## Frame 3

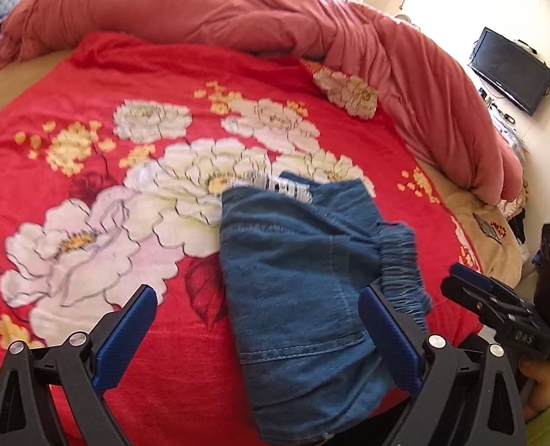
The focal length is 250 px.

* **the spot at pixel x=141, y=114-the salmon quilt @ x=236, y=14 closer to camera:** the spot at pixel x=141, y=114
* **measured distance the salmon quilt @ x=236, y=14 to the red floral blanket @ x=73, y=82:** 39.2 centimetres
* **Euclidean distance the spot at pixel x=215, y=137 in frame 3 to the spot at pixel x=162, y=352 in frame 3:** 25.5 centimetres
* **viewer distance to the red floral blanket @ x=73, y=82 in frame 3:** 27.2 centimetres
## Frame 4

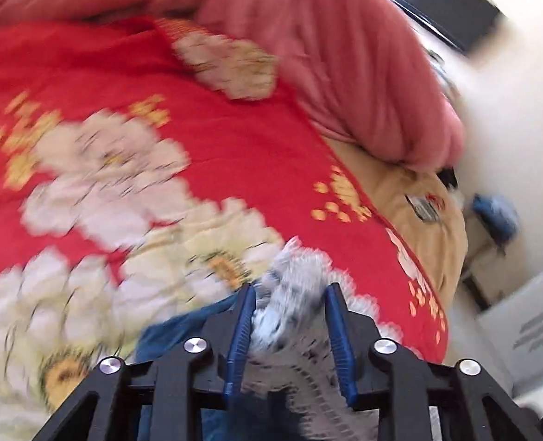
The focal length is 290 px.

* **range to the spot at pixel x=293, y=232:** 30.8 centimetres
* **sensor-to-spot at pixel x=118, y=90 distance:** 28.8 centimetres
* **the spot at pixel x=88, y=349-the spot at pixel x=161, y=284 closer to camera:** the spot at pixel x=88, y=349
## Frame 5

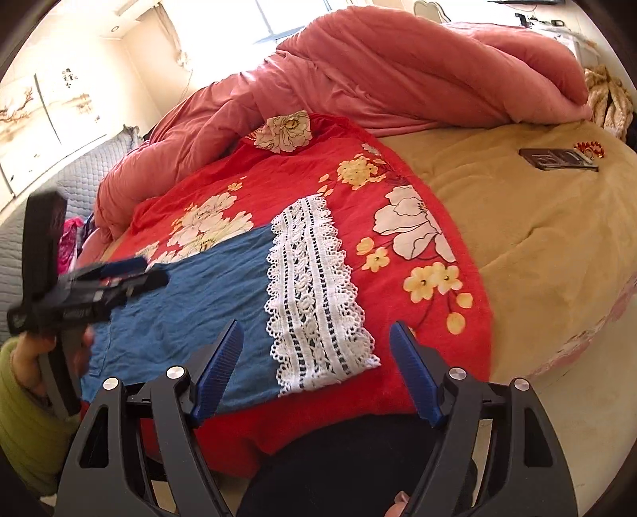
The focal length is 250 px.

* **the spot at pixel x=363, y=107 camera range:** 43.0 centimetres
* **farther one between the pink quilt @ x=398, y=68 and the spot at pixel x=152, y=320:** the pink quilt @ x=398, y=68
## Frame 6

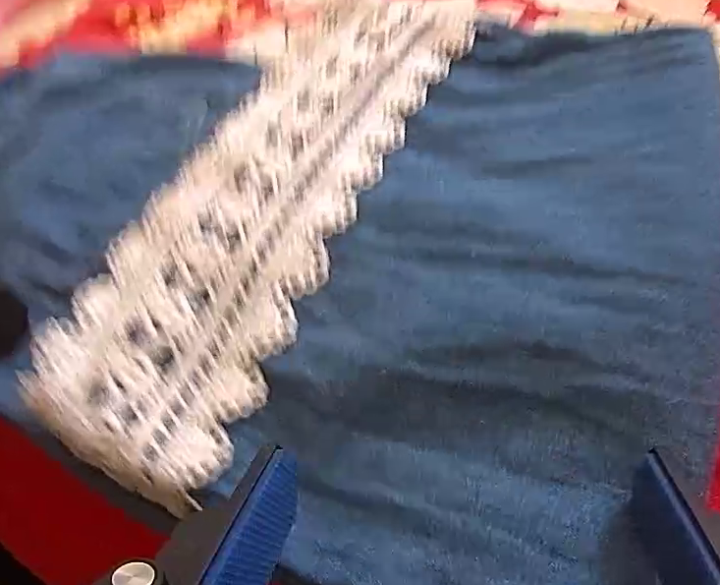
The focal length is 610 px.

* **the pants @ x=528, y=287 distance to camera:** 14.5 centimetres
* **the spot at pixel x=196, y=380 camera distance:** 14.7 centimetres
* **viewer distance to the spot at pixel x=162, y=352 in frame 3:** 12.7 centimetres
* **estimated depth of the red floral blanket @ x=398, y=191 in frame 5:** 25.1 centimetres
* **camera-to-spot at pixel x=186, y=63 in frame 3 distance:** 41.0 centimetres
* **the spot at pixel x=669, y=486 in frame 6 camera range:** 8.9 centimetres
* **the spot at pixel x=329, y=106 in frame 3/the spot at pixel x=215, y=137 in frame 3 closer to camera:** the spot at pixel x=215, y=137 in frame 3
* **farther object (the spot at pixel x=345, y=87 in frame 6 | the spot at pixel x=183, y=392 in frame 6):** the spot at pixel x=345, y=87 in frame 6
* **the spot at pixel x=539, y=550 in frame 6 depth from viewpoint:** 10.7 centimetres
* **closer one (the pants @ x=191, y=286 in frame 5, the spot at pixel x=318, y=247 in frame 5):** the spot at pixel x=318, y=247 in frame 5
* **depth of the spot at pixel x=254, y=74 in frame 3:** 46.8 centimetres
